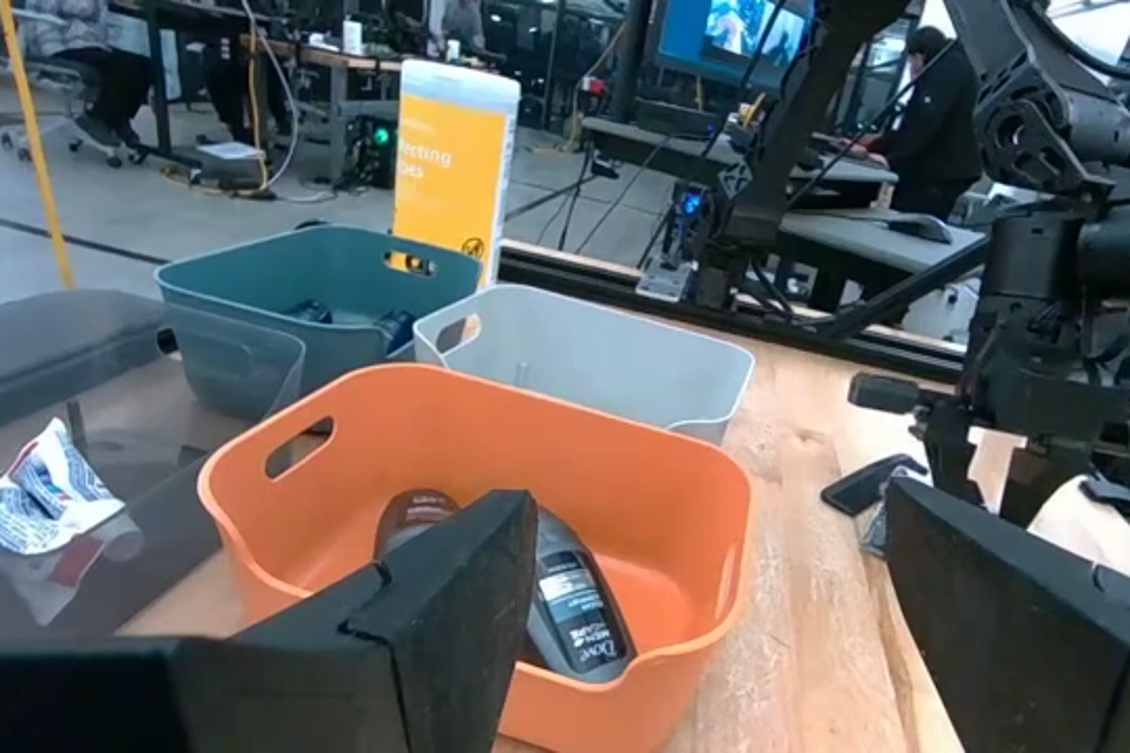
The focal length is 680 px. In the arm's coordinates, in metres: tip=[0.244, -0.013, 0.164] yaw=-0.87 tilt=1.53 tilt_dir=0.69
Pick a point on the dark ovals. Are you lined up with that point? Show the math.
Dark ovals: at (568, 597)
Where the gripper would land if lowered vertically: below the picture
Gap right in the picture ≈ -0.017 m
Gap up in the picture ≈ 0.135 m
Picture right, in the arm's axes = (cos(yaw), sin(yaw)) = (cos(-0.87), sin(-0.87)) = (0.645, -0.764)
Picture up, in the arm's axes = (-sin(yaw), cos(yaw)) = (0.764, 0.645)
Move = gap right · picture right + gap up · picture up = -0.017 · (0.645, -0.764) + 0.135 · (0.764, 0.645) = (0.092, 0.100) m
Goal = tip + move = (0.244, -0.013) + (0.092, 0.100) = (0.336, 0.087) m
Length of the move = √(0.092² + 0.100²) = 0.136 m
Lined up (within 0.02 m)? 0.136 ≥ 0.02, so no
